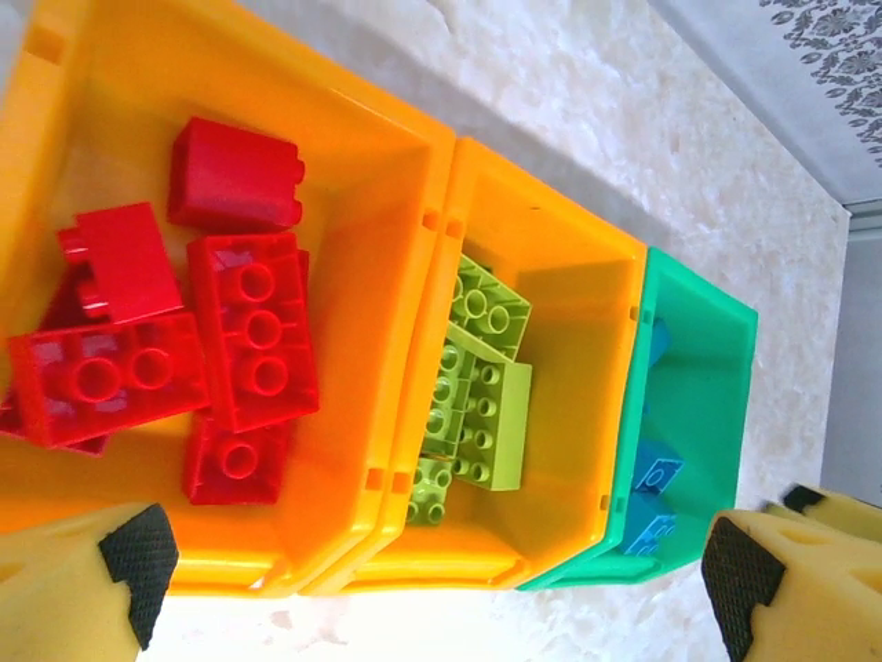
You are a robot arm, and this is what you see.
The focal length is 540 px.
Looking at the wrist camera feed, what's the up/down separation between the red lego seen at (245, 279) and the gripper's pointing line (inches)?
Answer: You need 0.4 inches up.
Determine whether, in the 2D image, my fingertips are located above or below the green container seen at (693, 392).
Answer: The fingertips appear below the green container seen at (693, 392) in the 2D image.
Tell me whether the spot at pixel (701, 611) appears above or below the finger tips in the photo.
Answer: The spot at pixel (701, 611) appears below the finger tips in the photo.
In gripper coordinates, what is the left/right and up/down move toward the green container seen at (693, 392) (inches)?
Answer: Shift 6.4 inches right and 4.3 inches down.
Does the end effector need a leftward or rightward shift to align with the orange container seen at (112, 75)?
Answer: Easy: left.
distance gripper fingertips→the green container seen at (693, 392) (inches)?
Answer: Estimated at 11.7 inches.
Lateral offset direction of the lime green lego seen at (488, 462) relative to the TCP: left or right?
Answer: Hmm, right.
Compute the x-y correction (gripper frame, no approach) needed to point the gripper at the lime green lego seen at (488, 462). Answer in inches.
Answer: You'd move 1.0 inches right and 4.0 inches down.
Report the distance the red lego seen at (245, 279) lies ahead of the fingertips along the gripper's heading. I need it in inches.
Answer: It's 4.0 inches.
